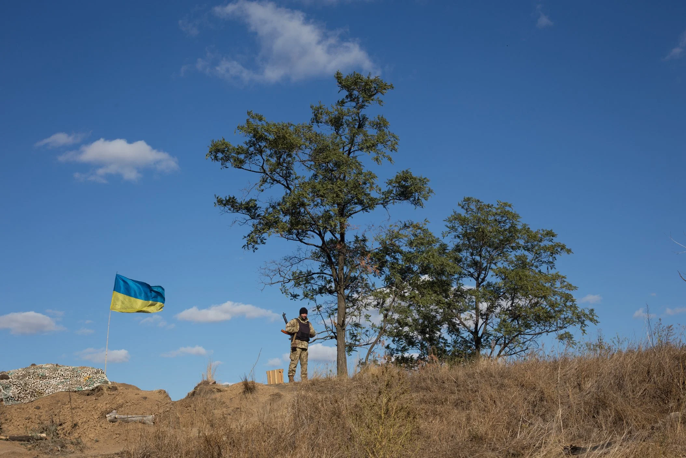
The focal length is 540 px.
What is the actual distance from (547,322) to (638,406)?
56.5 ft

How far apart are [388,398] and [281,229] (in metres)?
13.6

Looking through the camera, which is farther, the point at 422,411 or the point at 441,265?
the point at 441,265

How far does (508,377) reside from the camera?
514 inches

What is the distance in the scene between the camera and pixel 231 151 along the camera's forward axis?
21.7 meters

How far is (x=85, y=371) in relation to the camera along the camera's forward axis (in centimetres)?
1498

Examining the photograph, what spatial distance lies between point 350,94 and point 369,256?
7405 mm

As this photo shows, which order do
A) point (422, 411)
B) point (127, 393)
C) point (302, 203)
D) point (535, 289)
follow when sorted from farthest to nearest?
point (535, 289), point (302, 203), point (127, 393), point (422, 411)

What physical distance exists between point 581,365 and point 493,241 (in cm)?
1697

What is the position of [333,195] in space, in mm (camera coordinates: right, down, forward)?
(-352, -1289, 20906)

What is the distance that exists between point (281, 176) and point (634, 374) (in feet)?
47.9

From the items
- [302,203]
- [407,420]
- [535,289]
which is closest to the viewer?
[407,420]

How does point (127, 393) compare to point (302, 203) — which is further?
point (302, 203)

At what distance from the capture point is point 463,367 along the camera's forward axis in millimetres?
14852

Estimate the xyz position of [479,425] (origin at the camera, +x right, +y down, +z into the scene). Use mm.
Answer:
(2495, 3579, 9875)

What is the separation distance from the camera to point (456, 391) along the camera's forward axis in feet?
41.7

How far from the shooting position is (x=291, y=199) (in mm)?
20531

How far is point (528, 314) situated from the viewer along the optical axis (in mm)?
27047

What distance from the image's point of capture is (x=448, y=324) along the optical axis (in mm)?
29125

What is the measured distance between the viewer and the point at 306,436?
29.6ft

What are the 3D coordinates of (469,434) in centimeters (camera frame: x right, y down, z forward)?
(227, 369, 972)

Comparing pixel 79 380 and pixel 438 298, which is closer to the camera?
pixel 79 380

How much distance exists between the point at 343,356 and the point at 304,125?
9753 mm
